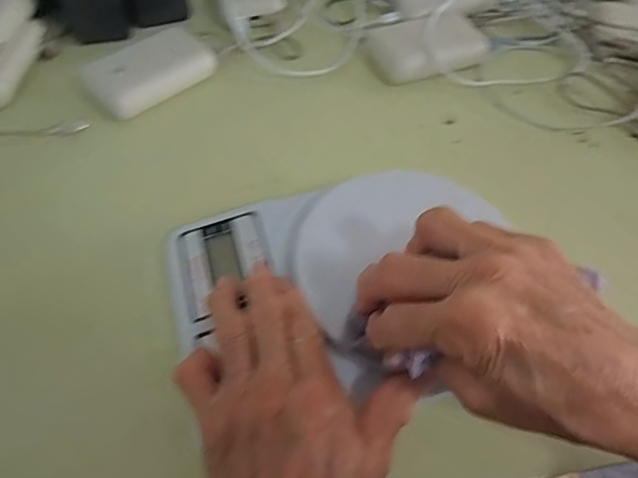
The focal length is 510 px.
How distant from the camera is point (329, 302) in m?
0.300

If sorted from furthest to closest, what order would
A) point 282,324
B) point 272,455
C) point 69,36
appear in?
1. point 69,36
2. point 282,324
3. point 272,455

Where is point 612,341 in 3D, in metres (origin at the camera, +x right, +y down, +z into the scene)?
(0.120, 0.042, 0.207)

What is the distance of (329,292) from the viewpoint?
30.3 cm

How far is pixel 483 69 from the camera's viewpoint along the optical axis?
47.8 cm

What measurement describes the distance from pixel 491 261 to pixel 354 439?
108 millimetres

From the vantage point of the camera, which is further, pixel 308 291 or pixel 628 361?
pixel 308 291

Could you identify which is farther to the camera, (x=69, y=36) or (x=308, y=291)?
(x=69, y=36)

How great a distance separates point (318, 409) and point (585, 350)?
0.394 ft

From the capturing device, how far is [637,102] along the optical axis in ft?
1.470

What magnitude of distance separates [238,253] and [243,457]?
133 millimetres

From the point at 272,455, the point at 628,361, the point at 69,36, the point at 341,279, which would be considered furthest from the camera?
the point at 69,36

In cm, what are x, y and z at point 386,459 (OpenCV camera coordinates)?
(3.3, 10.9, 25.0)

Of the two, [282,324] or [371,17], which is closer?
[282,324]

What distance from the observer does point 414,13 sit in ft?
1.668

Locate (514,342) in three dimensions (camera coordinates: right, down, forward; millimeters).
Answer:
(77, 41, 200)

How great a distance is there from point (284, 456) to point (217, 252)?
147mm

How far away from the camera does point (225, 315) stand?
0.288 meters

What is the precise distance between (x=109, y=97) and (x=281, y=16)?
18.8cm

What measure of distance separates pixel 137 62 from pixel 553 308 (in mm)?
379

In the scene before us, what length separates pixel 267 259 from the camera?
0.327 metres

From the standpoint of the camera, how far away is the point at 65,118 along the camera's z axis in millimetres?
411

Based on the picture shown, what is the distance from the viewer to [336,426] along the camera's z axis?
0.792ft
